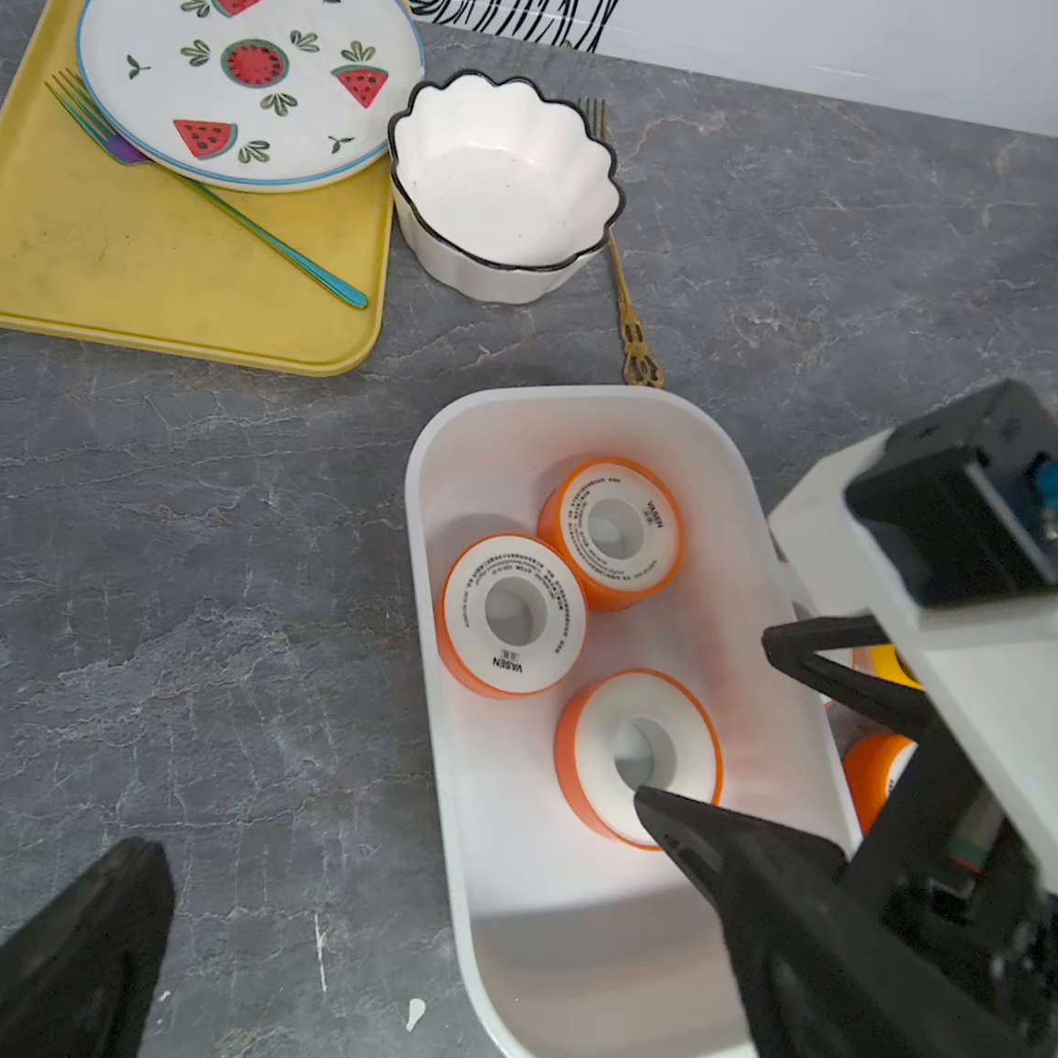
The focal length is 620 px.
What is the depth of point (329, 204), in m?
0.376
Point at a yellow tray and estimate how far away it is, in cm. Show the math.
Position in the image: (88, 249)
Edges: (0, 113), (385, 278)
Apparent size = √((385 - 0)² + (278 - 113)²) = 419 px
True size ≈ 23.1 cm
Depth = focal length × true size / apparent size = 620 × 23.1 / 419 = 34.2 cm
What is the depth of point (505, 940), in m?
0.262
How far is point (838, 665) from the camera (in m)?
0.234
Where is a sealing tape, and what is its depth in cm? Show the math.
Position in the image: (635, 737)
Edges: (572, 808), (700, 704)
Apparent size = √((700 - 572)² + (808 - 704)²) = 165 px
True size ≈ 7.4 cm
Depth = focal length × true size / apparent size = 620 × 7.4 / 165 = 27.8 cm
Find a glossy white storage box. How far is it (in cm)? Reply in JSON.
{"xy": [586, 929], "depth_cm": 26.9}
